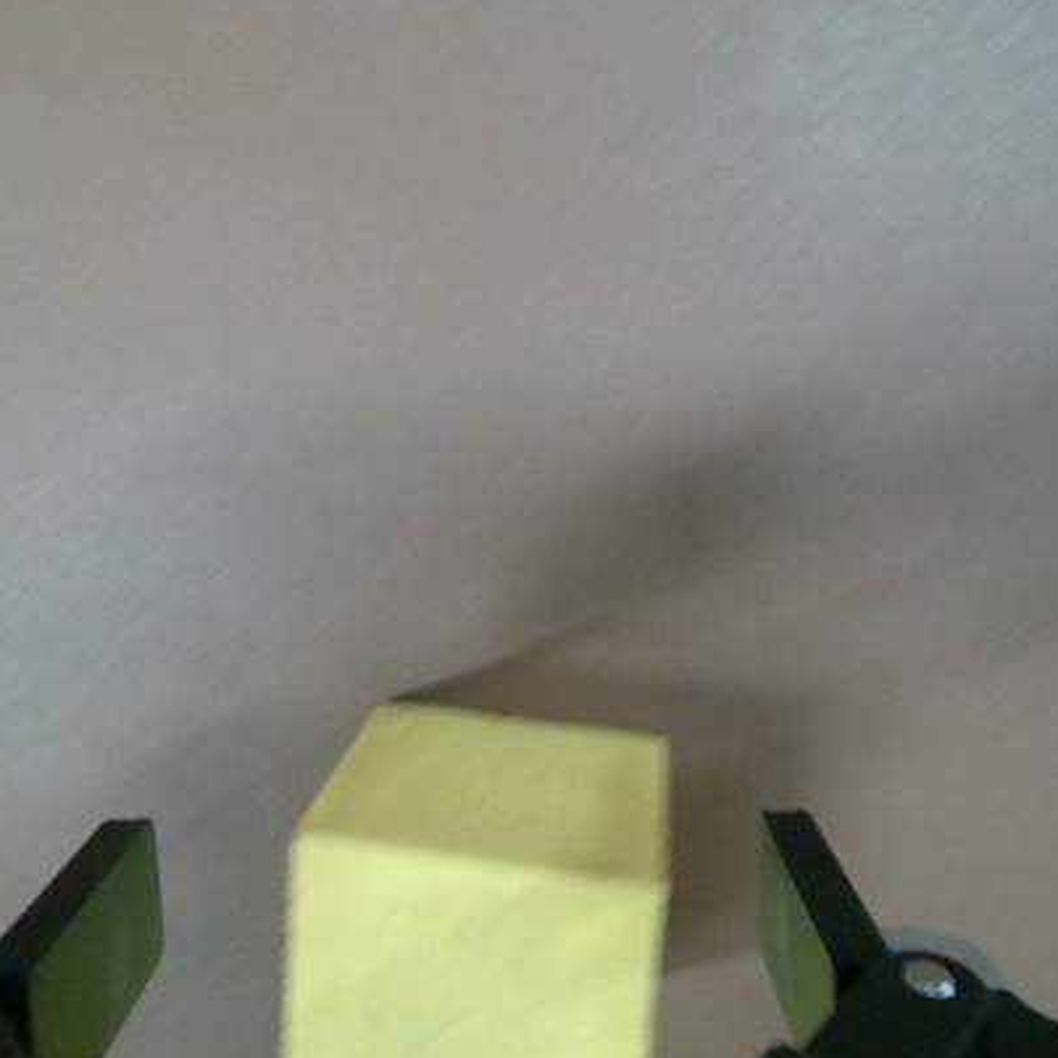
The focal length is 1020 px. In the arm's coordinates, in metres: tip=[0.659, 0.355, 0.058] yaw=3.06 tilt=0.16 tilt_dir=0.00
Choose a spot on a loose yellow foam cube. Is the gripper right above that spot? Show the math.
Loose yellow foam cube: pixel (469, 914)
Where the gripper would land: (521, 694)
Error right in the picture ≈ -0.001 m
Error up in the picture ≈ -0.018 m
Picture right, in the arm's axes = (cos(yaw), sin(yaw)) = (cos(3.06), sin(3.06)) = (-0.997, 0.082)
Picture up, in the arm's axes = (-sin(yaw), cos(yaw)) = (-0.082, -0.997)
Move = error right × picture right + error up × picture up = -0.001 × (-0.997, 0.082) + (-0.018) × (-0.082, -0.997) = (0.002, 0.018) m
Target = tip + move = (0.659, 0.355) + (0.002, 0.018) = (0.661, 0.373) m
Length of the move = √(0.002² + 0.018²) = 0.018 m
Lined up (within 0.02 m)? 0.018 < 0.02, so yes
